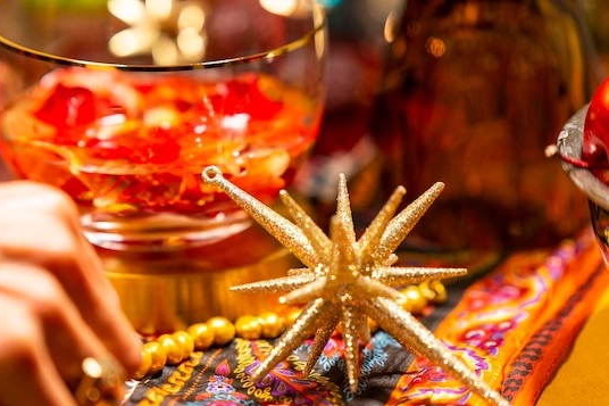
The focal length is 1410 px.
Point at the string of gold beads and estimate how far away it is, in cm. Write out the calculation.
Pixel: (255, 329)
Opposite edges: (143, 354), (445, 290)
Apparent size = sqrt((445 - 143)^2 + (354 - 290)^2) = 309 px
True size: about 12.1 cm
Distance from the camera = focal length * true size / apparent size = 1410 * 12.1 / 309 = 55.2 cm
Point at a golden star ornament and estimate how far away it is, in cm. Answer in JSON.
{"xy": [352, 284], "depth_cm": 49.2}
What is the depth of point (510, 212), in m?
0.639
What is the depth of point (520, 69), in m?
0.618
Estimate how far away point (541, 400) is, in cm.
51.8
